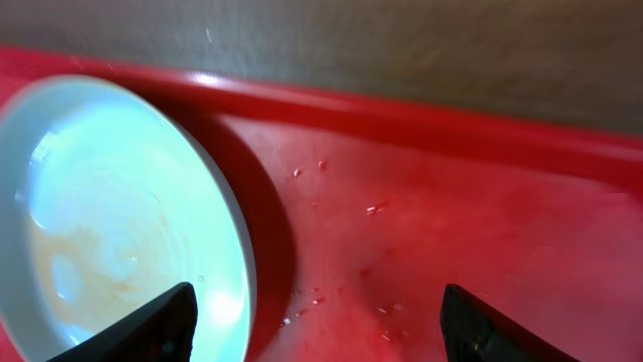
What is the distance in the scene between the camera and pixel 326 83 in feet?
0.439

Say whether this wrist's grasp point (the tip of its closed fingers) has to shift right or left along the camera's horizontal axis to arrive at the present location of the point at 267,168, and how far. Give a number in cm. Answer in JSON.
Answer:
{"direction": "left", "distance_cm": 2.2}

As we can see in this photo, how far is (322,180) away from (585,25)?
0.341 feet

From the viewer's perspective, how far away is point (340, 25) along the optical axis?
0.129 meters

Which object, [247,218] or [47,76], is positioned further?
[47,76]

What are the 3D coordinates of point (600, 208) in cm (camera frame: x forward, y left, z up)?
(10.7, -9.4, -1.0)

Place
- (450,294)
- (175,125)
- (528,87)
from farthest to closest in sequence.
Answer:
(175,125)
(528,87)
(450,294)

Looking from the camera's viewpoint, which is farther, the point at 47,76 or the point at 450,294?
the point at 47,76

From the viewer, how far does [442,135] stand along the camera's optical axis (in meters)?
0.115

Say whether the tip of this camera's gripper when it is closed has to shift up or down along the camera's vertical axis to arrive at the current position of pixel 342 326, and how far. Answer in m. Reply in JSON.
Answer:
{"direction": "down", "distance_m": 0.030}

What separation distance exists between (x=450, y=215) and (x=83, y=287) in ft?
0.649

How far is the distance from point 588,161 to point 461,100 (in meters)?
0.044

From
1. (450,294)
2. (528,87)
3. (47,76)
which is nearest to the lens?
(450,294)

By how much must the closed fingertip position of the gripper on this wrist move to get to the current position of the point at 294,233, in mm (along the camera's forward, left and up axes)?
(51, 10, 11)

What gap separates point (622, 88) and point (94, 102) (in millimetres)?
209

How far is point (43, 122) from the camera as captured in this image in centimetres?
16.3

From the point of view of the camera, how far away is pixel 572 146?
0.100m

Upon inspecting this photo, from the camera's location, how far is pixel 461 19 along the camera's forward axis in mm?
115

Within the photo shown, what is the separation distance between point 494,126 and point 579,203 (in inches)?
1.57

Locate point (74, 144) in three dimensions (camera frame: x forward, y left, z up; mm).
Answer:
(167, 126, 18)

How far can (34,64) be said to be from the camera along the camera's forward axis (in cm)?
17.2

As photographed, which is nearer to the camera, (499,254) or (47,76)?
(499,254)

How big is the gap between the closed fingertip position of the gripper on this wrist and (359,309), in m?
0.054

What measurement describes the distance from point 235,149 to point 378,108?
0.068m

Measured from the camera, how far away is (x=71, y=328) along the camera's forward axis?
0.190 metres

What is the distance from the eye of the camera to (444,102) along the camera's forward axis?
12.0cm

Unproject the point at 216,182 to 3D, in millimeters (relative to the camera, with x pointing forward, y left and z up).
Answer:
(143, 45, -1)
